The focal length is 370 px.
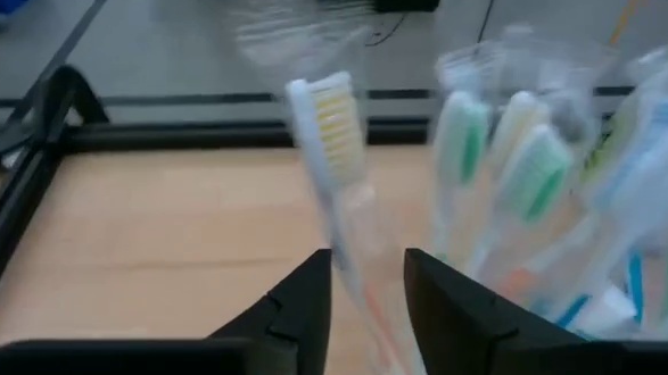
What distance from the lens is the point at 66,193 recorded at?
12.06 inches

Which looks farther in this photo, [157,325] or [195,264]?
[195,264]

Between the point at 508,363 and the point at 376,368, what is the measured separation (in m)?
0.190

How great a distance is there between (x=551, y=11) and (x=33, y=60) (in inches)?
113.23

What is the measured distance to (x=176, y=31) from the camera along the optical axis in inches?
80.83

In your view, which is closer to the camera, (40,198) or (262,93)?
(40,198)

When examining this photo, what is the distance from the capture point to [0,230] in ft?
0.866

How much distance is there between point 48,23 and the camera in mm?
2078

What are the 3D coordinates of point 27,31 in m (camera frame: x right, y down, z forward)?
(-1.686, -0.861, 2.024)

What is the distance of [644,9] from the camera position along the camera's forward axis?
221.8cm

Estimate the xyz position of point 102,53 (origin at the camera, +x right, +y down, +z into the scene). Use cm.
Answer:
(-120.4, -69.6, 191.4)

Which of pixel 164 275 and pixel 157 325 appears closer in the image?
pixel 157 325

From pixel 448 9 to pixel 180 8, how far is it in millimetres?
1595

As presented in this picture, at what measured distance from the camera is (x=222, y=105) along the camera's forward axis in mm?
1665

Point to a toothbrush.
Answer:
(331, 159)

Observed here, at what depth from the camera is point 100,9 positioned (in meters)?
2.192

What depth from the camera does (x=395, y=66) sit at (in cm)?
184.6

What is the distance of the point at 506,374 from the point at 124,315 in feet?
0.852
